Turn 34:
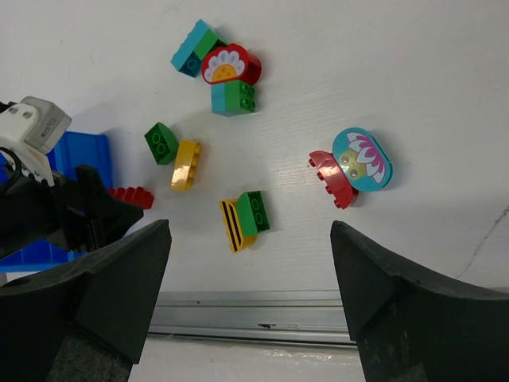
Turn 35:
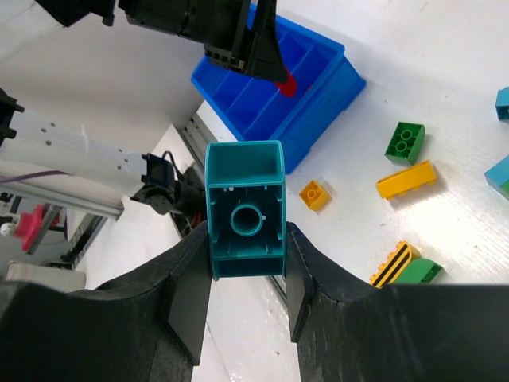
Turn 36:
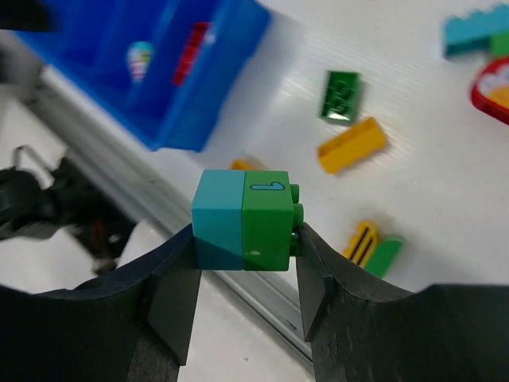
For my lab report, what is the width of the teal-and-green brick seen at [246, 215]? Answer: 1.7 inches
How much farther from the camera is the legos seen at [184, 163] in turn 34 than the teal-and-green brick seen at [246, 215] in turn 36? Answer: 10.5 inches
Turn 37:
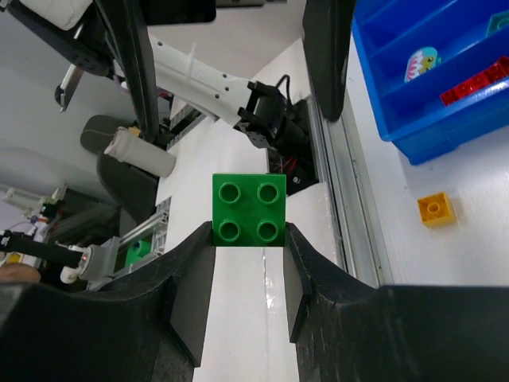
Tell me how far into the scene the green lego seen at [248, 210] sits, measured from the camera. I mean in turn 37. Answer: 5.2 inches
